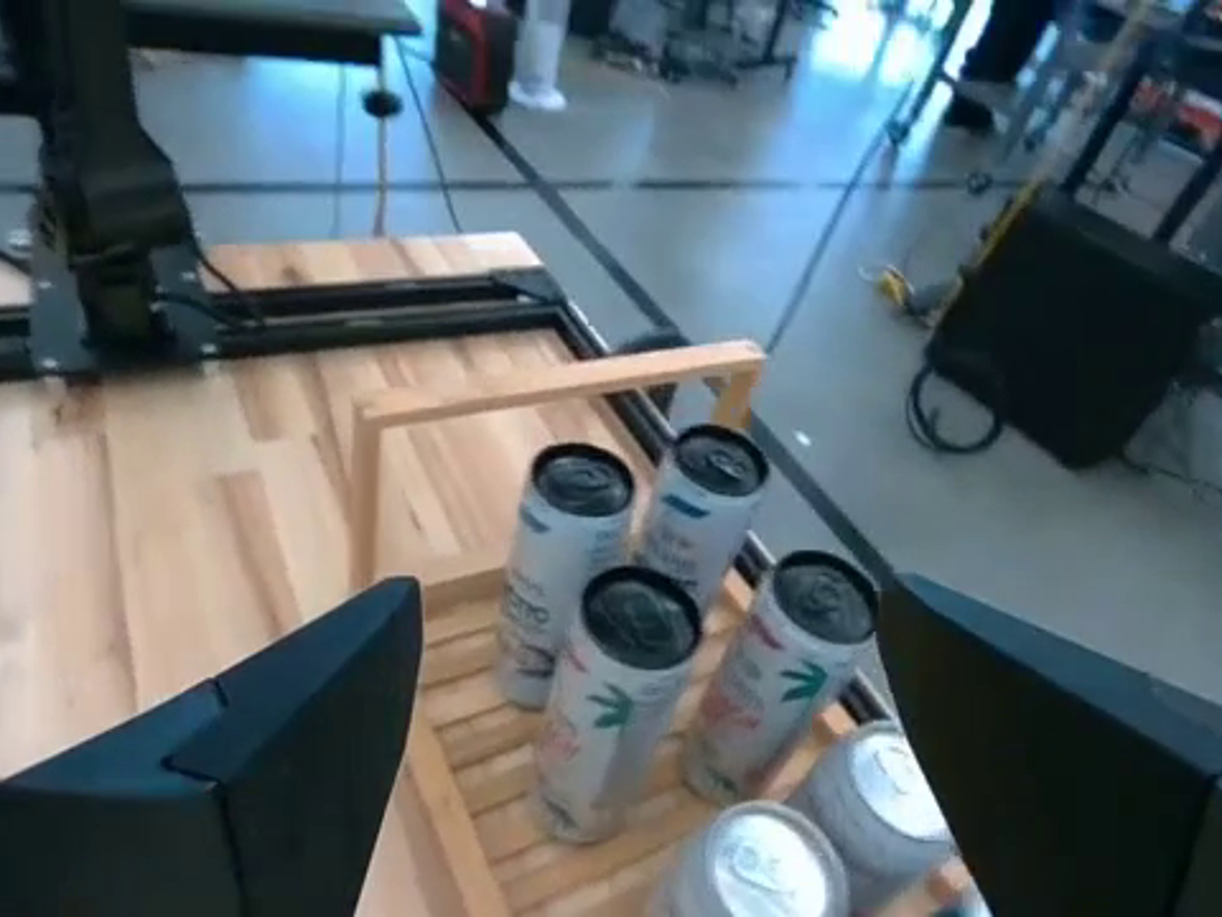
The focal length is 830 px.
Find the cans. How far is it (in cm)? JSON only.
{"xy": [627, 666], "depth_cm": 33.3}
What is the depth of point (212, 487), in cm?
56.6
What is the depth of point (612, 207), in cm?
297.0
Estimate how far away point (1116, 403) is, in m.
2.133
